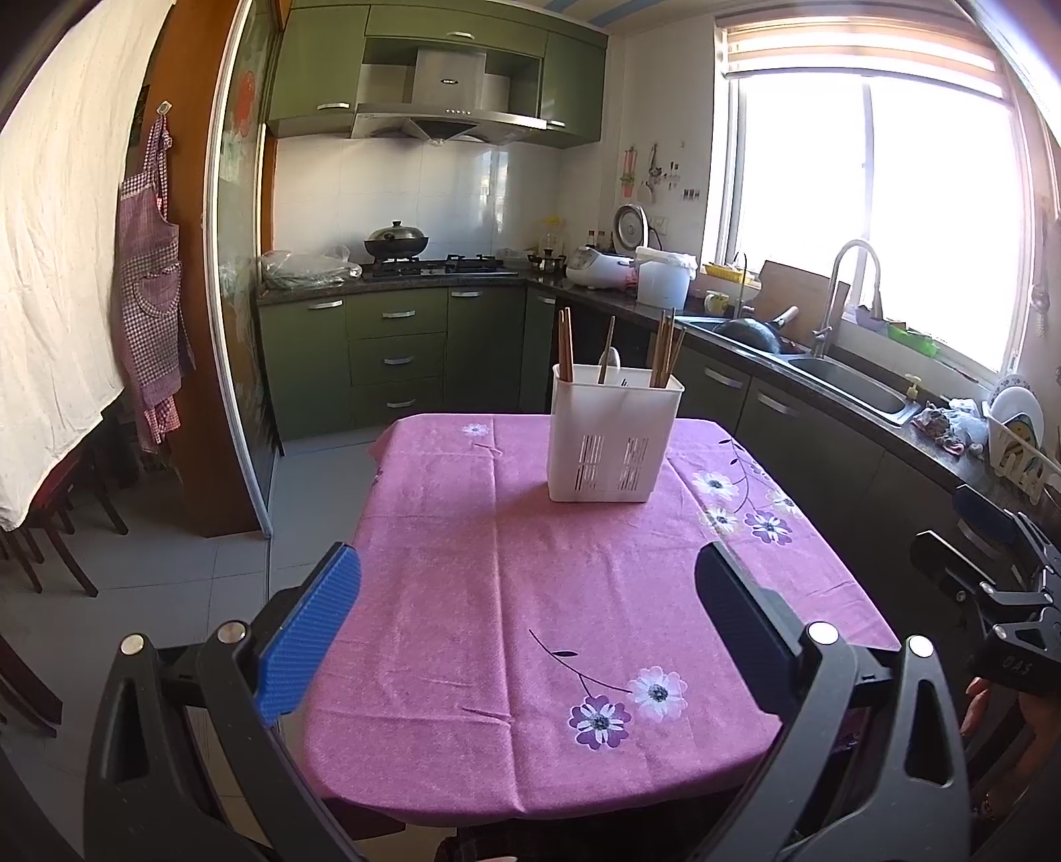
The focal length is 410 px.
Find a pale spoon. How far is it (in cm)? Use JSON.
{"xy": [610, 362], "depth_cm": 47.2}
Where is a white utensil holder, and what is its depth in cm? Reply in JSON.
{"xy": [614, 440], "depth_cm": 45.3}
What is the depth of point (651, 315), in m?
1.261
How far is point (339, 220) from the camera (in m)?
1.811
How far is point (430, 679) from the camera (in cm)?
27.4
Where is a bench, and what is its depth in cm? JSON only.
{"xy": [463, 563], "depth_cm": 39.3}
